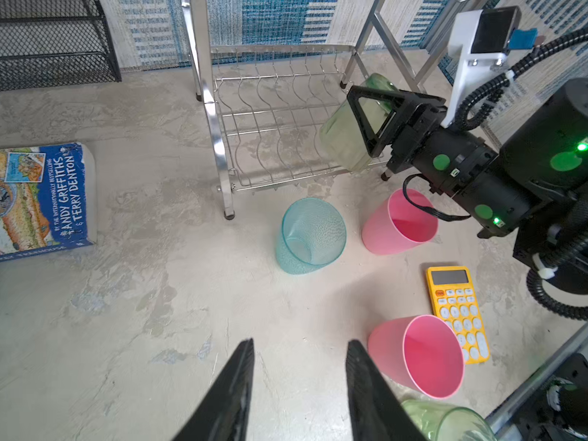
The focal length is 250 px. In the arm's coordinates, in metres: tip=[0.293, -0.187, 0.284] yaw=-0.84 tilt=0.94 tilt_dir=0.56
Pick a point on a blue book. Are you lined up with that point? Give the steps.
Blue book: pixel (28, 190)
Going straight down, the gripper lands at: (251, 347)
Error right in the picture ≈ -0.294 m
Error up in the picture ≈ 0.168 m
Picture right, in the arm's axes = (cos(yaw), sin(yaw)) = (cos(-0.84), sin(-0.84)) = (0.667, -0.745)
Picture up, in the arm's axes = (-sin(yaw), cos(yaw)) = (0.745, 0.667)
Move = error right * picture right + error up * picture up = -0.294 * (0.667, -0.745) + 0.168 * (0.745, 0.667) = (-0.071, 0.331) m
Goal = tip + move = (0.293, -0.187) + (-0.071, 0.331) = (0.222, 0.144) m
Length of the move = sqrt((-0.071)^2 + 0.331^2) = 0.339 m
Lined up (within 0.02 m)? 0.339 >= 0.02, so no
